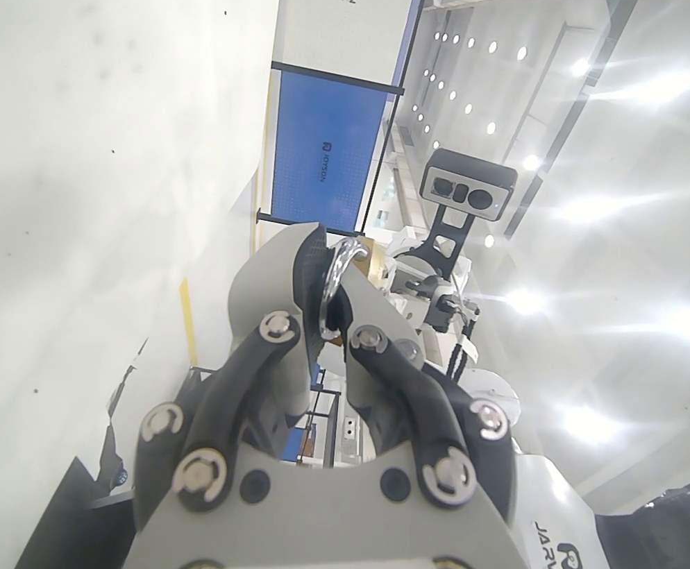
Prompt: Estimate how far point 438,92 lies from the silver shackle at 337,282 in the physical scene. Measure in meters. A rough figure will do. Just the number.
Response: 9.04

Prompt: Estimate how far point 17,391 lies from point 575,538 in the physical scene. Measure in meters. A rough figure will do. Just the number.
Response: 0.57

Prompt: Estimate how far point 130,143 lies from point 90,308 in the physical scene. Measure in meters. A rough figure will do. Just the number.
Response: 0.11

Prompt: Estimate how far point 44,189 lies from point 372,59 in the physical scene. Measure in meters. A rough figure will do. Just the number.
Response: 2.75

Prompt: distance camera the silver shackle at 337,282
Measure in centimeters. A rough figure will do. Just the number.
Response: 12

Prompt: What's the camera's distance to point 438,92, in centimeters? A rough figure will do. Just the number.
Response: 758

